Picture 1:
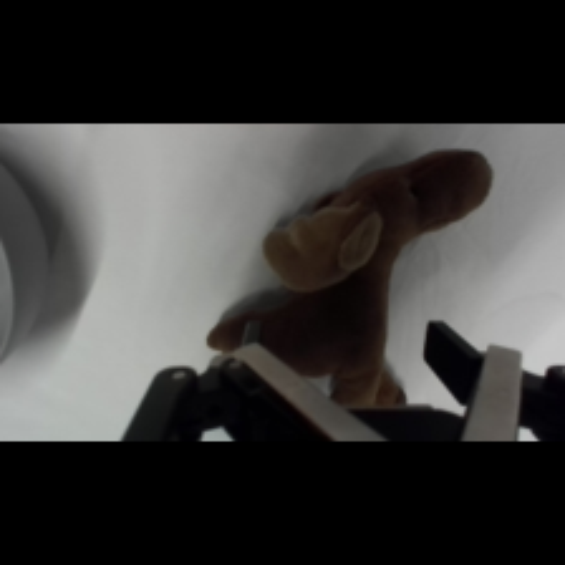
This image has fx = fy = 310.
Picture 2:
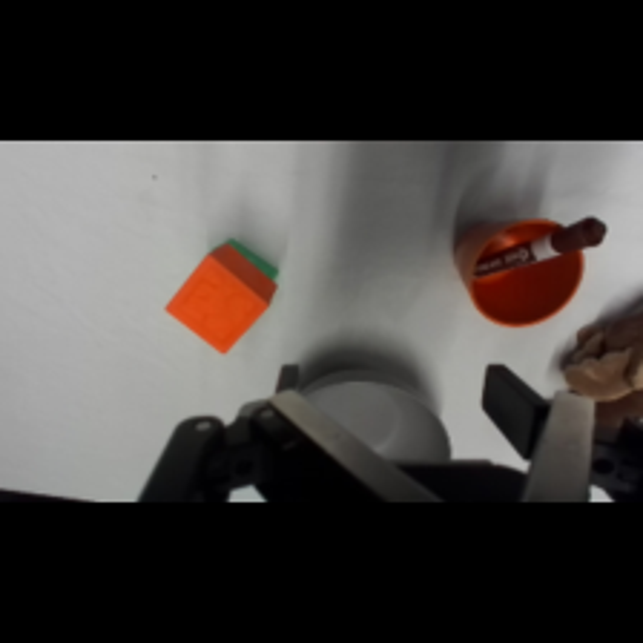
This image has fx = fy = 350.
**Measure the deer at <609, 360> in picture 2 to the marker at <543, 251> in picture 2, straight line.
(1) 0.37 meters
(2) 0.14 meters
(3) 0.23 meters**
(2) 0.14 meters

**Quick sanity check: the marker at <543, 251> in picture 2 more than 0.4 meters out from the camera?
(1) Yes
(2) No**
(2) No

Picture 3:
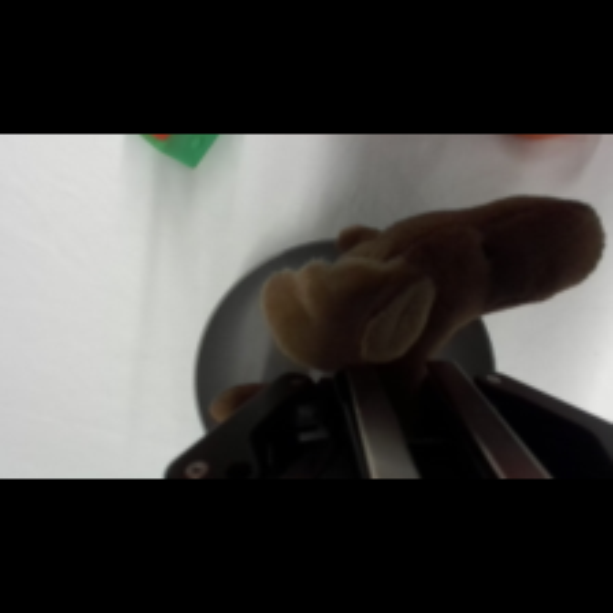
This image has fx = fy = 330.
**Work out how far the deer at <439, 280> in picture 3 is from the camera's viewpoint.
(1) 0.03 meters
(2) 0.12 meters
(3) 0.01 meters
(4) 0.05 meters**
(2) 0.12 meters

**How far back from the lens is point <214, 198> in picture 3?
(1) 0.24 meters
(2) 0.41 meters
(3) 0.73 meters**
(1) 0.24 meters

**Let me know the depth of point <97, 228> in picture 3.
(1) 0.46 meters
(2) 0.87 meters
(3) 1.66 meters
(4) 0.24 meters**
(4) 0.24 meters

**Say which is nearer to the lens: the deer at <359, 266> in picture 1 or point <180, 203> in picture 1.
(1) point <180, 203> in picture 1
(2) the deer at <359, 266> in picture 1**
(2) the deer at <359, 266> in picture 1

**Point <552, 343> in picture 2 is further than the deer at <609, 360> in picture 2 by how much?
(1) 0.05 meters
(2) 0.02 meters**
(1) 0.05 meters

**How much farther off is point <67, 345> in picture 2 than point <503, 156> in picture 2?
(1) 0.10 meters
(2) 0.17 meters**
(1) 0.10 meters

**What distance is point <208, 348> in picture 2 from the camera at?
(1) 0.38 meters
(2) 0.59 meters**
(1) 0.38 meters

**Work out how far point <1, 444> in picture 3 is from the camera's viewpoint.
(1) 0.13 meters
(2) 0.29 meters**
(2) 0.29 meters

